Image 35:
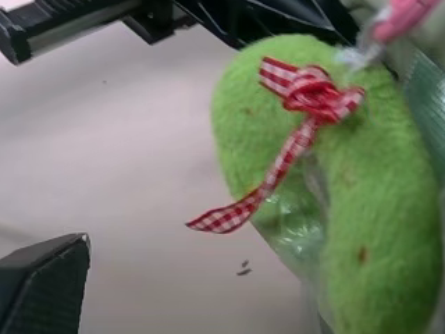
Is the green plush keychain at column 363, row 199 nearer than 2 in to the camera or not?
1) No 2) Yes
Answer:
1
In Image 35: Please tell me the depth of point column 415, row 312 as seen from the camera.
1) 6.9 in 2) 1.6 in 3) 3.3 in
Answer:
3
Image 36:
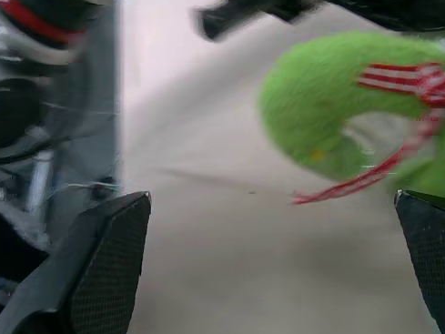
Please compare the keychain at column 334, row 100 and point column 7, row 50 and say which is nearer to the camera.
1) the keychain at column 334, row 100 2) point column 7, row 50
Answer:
1
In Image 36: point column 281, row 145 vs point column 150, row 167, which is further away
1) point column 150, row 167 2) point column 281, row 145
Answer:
1
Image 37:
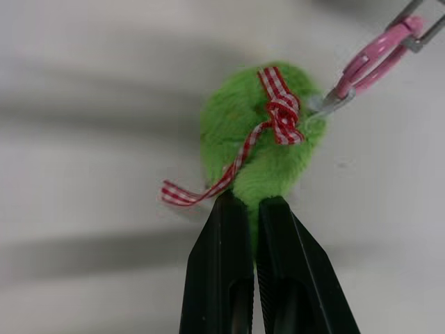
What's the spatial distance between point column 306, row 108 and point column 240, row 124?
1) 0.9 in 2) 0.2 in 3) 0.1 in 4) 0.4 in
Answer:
1
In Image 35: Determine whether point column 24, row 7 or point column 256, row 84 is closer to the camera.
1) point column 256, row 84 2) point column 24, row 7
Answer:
1
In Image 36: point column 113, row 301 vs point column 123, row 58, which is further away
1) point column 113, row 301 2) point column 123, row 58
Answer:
2
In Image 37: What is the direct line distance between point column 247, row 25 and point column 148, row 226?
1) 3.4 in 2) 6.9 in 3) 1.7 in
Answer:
1
